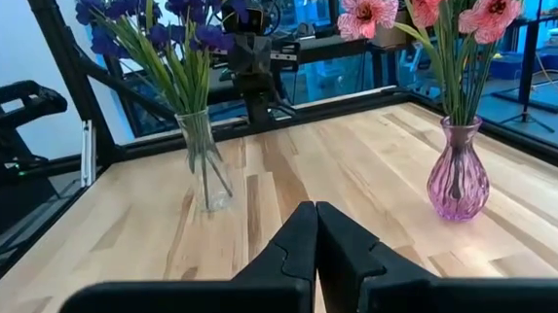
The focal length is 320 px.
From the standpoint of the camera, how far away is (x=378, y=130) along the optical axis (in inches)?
24.66

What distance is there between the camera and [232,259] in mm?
355

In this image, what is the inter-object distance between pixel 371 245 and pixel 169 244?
14.94 inches

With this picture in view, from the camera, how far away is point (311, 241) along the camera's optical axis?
0.243 feet

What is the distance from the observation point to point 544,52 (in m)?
3.366

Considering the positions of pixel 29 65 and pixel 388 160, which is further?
pixel 29 65

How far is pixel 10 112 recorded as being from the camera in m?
0.729

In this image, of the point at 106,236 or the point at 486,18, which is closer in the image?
the point at 486,18

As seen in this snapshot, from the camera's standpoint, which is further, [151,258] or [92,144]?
[92,144]

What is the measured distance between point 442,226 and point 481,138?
25.5cm

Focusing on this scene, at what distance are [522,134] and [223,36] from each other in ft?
1.487

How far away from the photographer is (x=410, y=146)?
1.750 ft

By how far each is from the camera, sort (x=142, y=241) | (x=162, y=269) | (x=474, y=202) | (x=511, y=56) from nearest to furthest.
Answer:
(x=474, y=202) < (x=162, y=269) < (x=142, y=241) < (x=511, y=56)

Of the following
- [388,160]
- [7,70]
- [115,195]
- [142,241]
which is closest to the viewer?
[142,241]

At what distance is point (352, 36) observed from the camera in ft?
0.648

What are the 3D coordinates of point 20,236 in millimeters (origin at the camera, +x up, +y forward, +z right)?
(-122, 485, -392)

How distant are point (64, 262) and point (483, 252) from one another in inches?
19.15

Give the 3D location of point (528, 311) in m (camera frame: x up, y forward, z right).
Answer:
(-0.017, 0.034, 0.028)

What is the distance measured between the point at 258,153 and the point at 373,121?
26.1cm

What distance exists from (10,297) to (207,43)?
368 millimetres

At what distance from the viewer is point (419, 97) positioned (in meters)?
0.729

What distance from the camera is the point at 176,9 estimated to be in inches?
14.54

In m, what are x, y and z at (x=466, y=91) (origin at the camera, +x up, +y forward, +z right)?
(0.060, 0.289, 0.175)
